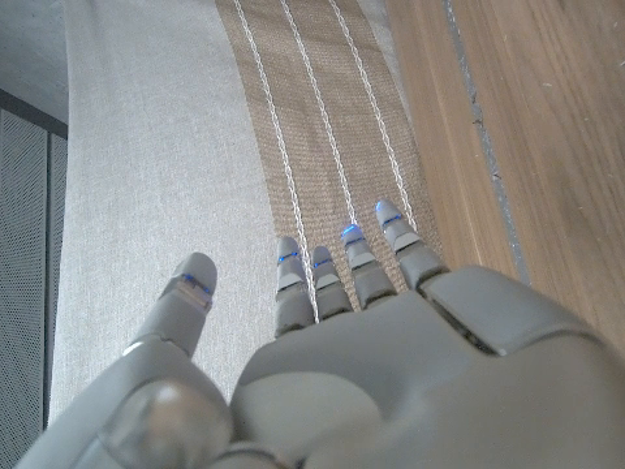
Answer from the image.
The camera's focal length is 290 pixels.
Q1. Is point (x=492, y=263) nearer the camera than point (x=54, y=151), or is it the reverse?
A1. Going with point (x=492, y=263).

Q2. Point (x=172, y=25) closer than 100 centimeters to the lens? (Y/N)
A2. Y.

Q3. I need to know which is nearer the camera, point (x=51, y=90) or point (x=611, y=248).
A3. Point (x=611, y=248), by the look of it.

Q4. is point (x=113, y=133) behind point (x=560, y=349) depth-wise
(Y/N)
A4. Y.

Q5. Could you tell me how far apart point (x=492, y=263) and point (x=113, y=133) really are (cm)? A rough figure will do.
A5. Looks like 82 centimeters.

Q6. Taking depth into account, what's the distance between point (x=611, y=248) and point (x=172, y=25) (cm)? A rough figure will do.
A6. Somewhere around 94 centimeters.

